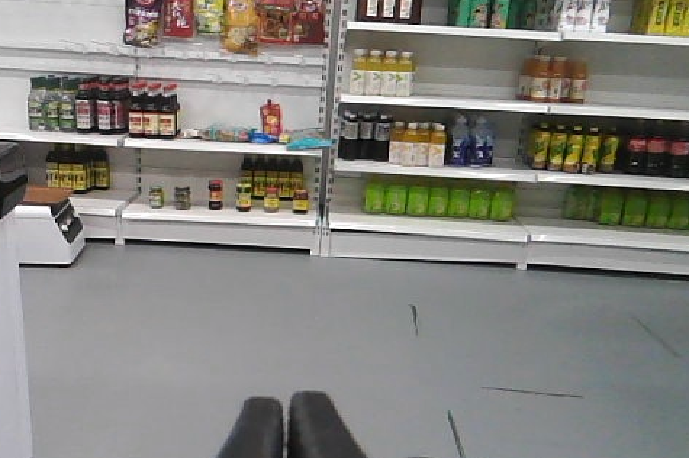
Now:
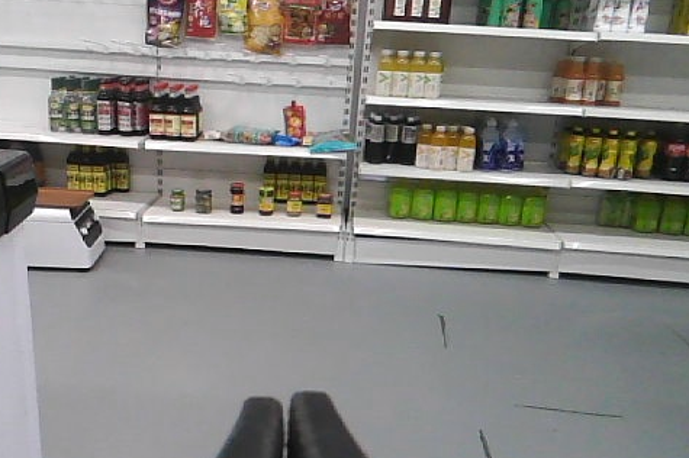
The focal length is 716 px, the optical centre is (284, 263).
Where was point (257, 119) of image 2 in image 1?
[234, 117]
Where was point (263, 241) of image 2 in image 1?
[241, 236]
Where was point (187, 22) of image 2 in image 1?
[165, 22]
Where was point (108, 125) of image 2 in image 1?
[87, 124]
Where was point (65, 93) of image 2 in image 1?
[45, 92]
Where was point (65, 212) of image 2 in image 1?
[46, 209]
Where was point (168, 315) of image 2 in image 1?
[149, 308]
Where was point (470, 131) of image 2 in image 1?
[441, 128]
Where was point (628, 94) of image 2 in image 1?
[592, 92]
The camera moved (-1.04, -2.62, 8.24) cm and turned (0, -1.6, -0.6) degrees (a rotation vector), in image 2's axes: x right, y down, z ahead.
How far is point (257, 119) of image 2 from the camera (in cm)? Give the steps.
Same point in image 1: (234, 117)
Lens distortion: small
Corrected for the turn = (234, 117) rotated by (0, 1.6, 0.6) degrees = (256, 117)
Parallax in y = 117 - 119 = -2 px, too small to triangulate
Depth ~ 352.5 cm
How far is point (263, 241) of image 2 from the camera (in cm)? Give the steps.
Same point in image 1: (241, 236)
Lens distortion: small
Corrected for the turn = (241, 236) rotated by (0, 1.6, 0.6) degrees = (261, 236)
Parallax in y = 236 - 241 = -5 px, too small to triangulate
Depth ~ 323.0 cm
